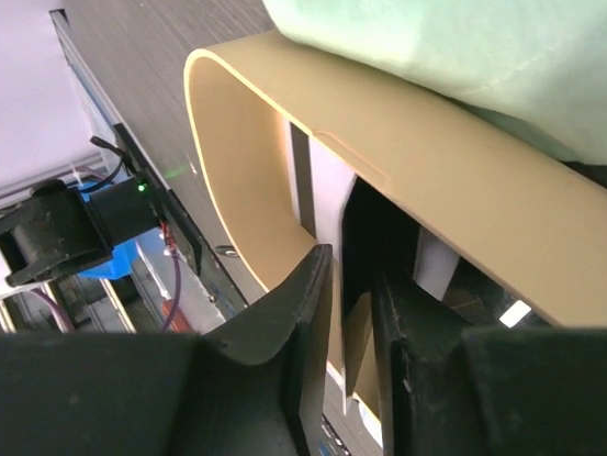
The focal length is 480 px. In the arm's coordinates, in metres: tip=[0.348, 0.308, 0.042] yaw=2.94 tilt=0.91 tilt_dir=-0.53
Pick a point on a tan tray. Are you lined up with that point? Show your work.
Tan tray: at (605, 269)
Spot straight below the gripper: (418, 217)
Offset right in the picture ≈ 0.068 m
Offset up in the picture ≈ 0.045 m, ignoring height (the point only appears below the landing spot because of the viewpoint)
Picture right, in the arm's axes = (cos(yaw), sin(yaw)) = (cos(2.94), sin(2.94)) = (-0.980, 0.200)
Picture up, in the arm's axes = (-sin(yaw), cos(yaw)) = (-0.200, -0.980)
Move = offset right · picture right + offset up · picture up = 0.068 · (-0.980, 0.200) + 0.045 · (-0.200, -0.980) = (-0.076, -0.030) m
New position = tip + move = (0.348, 0.308) + (-0.076, -0.030) = (0.272, 0.278) m
Length of the move = √((-0.076)² + (-0.030)²) = 0.082 m
Lined up (within 0.02 m)? 0.082 ≥ 0.02, so no
